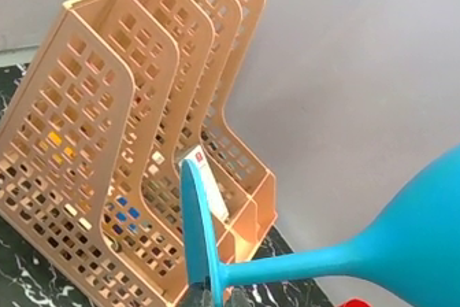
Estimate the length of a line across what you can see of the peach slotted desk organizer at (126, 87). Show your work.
Actual size ≈ 40.2 cm
Edge pixels: (42, 253), (257, 24)
Size in pixels = √((257 - 42)² + (253 - 24)²) = 314 px
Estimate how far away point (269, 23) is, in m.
0.847
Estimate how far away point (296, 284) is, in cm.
87.6
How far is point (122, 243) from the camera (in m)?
0.674
